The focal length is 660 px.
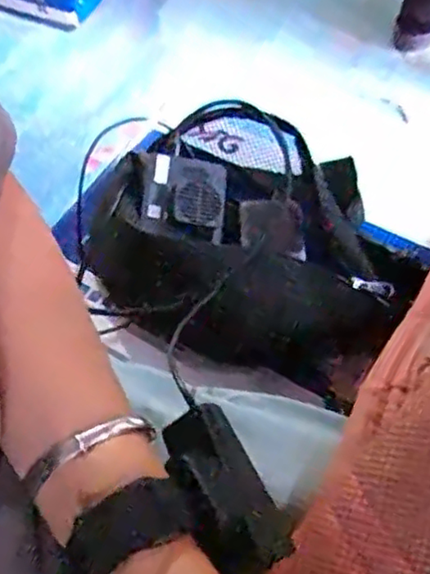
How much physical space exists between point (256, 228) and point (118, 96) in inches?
27.58

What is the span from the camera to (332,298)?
55.9 centimetres

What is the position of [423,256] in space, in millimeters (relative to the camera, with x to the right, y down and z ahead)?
(173, -24, 593)

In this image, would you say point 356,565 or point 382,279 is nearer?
point 356,565

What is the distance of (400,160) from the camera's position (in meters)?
1.29

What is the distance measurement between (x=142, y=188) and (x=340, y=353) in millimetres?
220

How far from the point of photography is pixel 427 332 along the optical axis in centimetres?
39.4

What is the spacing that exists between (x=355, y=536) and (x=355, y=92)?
3.405 ft

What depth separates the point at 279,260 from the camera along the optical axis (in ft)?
1.84

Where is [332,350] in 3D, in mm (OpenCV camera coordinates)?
(93, 53, 551)

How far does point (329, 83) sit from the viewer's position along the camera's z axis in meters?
1.25

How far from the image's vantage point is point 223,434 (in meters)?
0.30

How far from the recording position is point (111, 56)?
124.1cm

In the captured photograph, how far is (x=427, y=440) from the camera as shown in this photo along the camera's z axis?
32.4 centimetres

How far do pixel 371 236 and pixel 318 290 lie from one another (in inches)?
3.50

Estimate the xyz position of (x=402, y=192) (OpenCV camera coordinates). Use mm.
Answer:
(348, -177, 1329)

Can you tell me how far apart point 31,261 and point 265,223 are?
30.8 centimetres

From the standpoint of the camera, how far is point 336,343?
1.805ft
